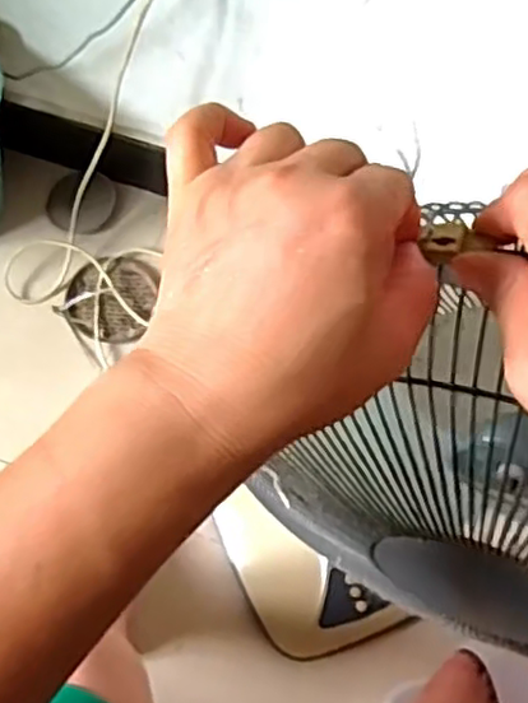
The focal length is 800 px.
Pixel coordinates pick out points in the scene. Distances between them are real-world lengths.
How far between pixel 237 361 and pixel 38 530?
77 mm

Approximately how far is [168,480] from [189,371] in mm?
34

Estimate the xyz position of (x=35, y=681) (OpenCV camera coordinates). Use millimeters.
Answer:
(-70, 100, 241)

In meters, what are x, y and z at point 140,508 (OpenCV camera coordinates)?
(-0.037, 0.046, 0.235)

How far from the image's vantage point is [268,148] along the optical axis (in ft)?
0.914

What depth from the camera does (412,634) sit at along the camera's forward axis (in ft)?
3.436

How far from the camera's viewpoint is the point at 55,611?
0.231 m

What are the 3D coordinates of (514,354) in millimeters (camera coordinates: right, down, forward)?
(82, 0, 279)

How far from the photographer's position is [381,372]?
0.901 ft

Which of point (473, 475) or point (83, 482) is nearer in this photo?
point (83, 482)

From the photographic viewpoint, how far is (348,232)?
0.246 meters

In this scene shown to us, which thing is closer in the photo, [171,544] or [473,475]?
[171,544]

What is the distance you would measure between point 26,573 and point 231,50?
2.757 ft

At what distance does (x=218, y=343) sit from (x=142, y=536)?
0.208ft

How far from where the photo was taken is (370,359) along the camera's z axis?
26.8 cm

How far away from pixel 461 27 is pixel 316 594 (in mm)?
670

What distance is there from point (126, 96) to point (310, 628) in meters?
0.737

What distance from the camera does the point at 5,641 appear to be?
0.226 m

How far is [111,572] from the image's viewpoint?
0.236 m

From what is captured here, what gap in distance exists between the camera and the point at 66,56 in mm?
1043
